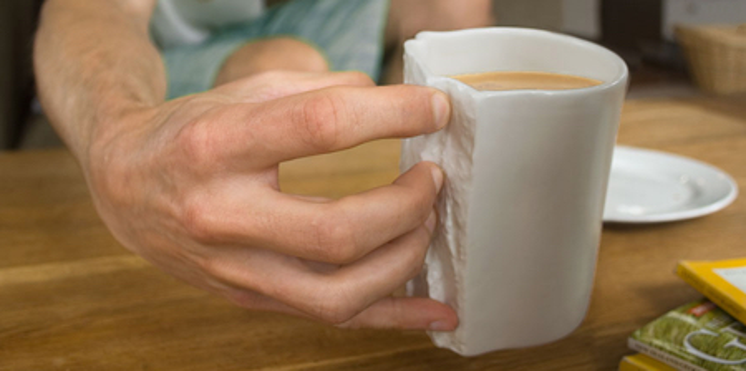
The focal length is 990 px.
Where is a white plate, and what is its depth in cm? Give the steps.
Pixel: (663, 187)
Edges: (609, 186), (736, 189)
Span in the image = √((736 - 609)² + (189 - 186)²) = 127 px
True span ≈ 6.8 cm
Depth = focal length · true span / span in the image = 990 · 6.8 / 127 = 53.0 cm
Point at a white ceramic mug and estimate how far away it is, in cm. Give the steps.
Pixel: (514, 184)
Edges: (508, 346), (521, 28)
Span in the image = √((521 - 508)² + (346 - 28)²) = 318 px
True span ≈ 10.8 cm
Depth = focal length · true span / span in the image = 990 · 10.8 / 318 = 33.6 cm
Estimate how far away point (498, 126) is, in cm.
31.2
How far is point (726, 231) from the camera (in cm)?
46.8
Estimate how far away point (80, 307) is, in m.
0.399
